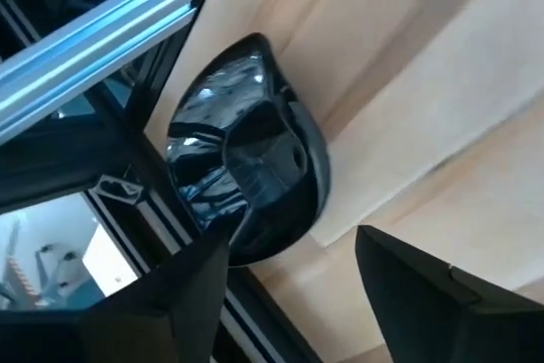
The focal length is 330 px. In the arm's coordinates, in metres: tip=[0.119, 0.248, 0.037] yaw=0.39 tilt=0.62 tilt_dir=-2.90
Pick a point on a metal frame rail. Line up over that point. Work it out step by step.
Metal frame rail: pixel (57, 50)
Going straight down, the gripper lands at: (350, 200)
Error right in the image ≈ -0.119 m
Error up in the image ≈ 0.064 m
Image right, in the arm's axes = (cos(yaw), sin(yaw)) = (cos(0.39), sin(0.39)) = (0.925, 0.380)
Image up, in the arm's axes = (-sin(yaw), cos(yaw)) = (-0.380, 0.925)
Move = error right × image right + error up × image up = -0.119 × (0.925, 0.380) + 0.064 × (-0.380, 0.925) = (-0.134, 0.014) m
Target = tip + move = (0.119, 0.248) + (-0.134, 0.014) = (-0.015, 0.262) m
Distance to move = √((-0.134)² + 0.014²) = 0.135 m
Lined up before the move (within 0.02 m)? 0.135 ≥ 0.02, so no
